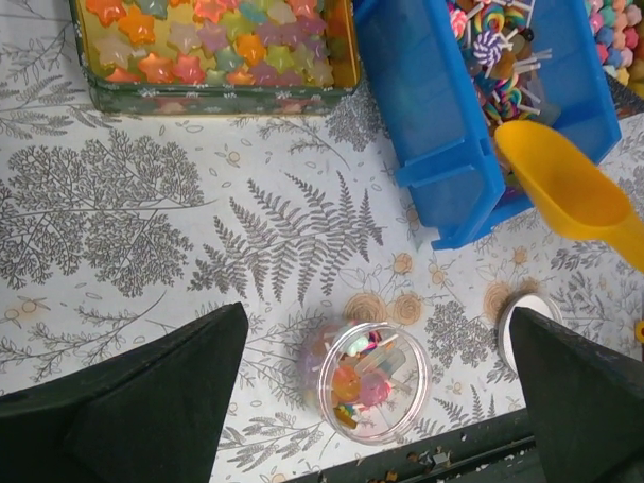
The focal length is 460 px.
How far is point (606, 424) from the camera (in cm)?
8.6
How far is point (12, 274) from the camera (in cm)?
26.6
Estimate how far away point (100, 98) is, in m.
0.265
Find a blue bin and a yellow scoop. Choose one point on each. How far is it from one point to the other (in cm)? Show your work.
Blue bin: at (420, 82), depth ≈ 32.7 cm
Yellow scoop: at (582, 204), depth ≈ 34.2 cm
Offset across the image ≈ 15.0 cm
Depth offset = 34.2 − 32.7 = 1.5 cm
Straight-line distance = √(offset across the image² + depth offset²) = √(15.0² + 1.5²) = 15.1 cm
